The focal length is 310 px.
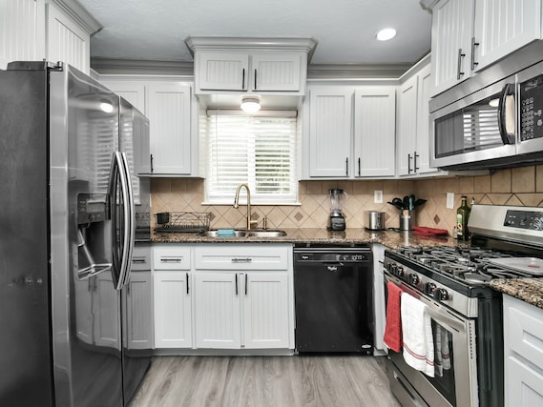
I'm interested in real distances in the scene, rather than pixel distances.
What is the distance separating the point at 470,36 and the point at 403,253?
1.23 m

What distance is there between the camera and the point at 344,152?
110 inches

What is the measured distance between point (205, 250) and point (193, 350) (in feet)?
2.64

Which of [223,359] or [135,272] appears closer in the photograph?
[135,272]

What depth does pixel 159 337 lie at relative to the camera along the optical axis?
237 centimetres

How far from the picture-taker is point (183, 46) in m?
2.62

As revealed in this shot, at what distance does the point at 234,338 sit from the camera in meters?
2.37

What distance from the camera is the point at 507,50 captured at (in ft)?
4.59

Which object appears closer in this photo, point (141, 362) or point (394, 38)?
point (141, 362)

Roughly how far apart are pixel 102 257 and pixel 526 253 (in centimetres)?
217

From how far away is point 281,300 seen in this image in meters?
2.38

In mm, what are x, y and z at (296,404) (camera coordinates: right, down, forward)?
(151, 1224, 1888)

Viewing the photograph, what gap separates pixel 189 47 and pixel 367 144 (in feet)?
5.73

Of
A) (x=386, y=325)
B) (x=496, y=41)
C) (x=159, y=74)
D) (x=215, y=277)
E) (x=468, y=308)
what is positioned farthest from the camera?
(x=159, y=74)

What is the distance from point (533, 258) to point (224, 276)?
1.88 metres

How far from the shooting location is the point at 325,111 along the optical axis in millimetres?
2784

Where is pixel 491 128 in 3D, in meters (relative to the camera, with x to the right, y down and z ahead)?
(1.07, -0.37, 1.51)

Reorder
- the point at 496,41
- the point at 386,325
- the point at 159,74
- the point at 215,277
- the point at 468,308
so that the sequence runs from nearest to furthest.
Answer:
the point at 468,308 → the point at 496,41 → the point at 386,325 → the point at 215,277 → the point at 159,74

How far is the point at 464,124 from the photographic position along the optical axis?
1.68m

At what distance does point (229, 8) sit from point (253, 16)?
0.19 m

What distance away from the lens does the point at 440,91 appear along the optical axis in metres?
1.89

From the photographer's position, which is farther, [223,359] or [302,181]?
[302,181]

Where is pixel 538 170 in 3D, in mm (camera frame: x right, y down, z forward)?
(1491, -186, 1740)
